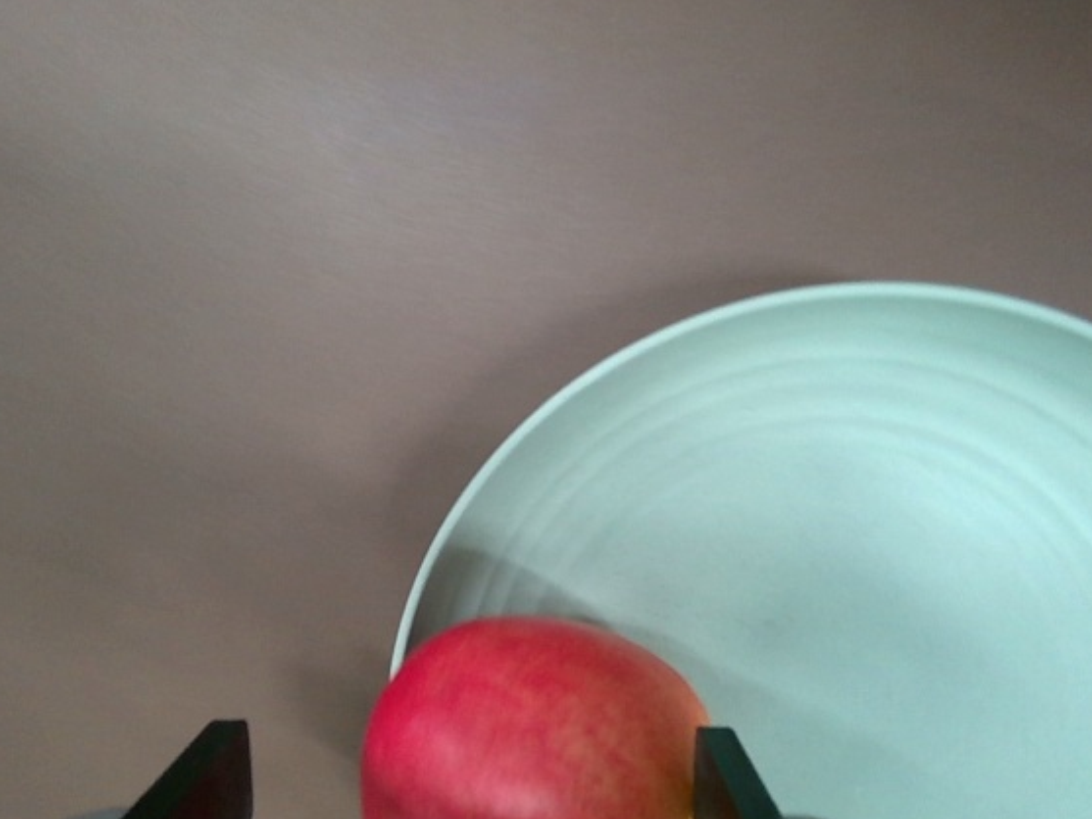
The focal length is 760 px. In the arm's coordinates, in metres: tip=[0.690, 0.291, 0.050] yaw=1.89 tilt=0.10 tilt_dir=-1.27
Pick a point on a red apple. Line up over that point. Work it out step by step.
Red apple: at (532, 778)
Spot straight below the gripper: (478, 743)
Error right in the picture ≈ 0.013 m
Error up in the picture ≈ 0.002 m
Picture right, in the arm's axes = (cos(yaw), sin(yaw)) = (cos(1.89), sin(1.89)) = (-0.314, 0.949)
Picture up, in the arm's axes = (-sin(yaw), cos(yaw)) = (-0.949, -0.314)
Move = error right × picture right + error up × picture up = 0.013 × (-0.314, 0.949) + 0.002 × (-0.949, -0.314) = (-0.006, 0.012) m
Goal = tip + move = (0.690, 0.291) + (-0.006, 0.012) = (0.684, 0.303) m
Distance to move = √((-0.006)² + 0.012²) = 0.013 m
Lined up to begin with (within 0.02 m)? 0.013 < 0.02, so yes
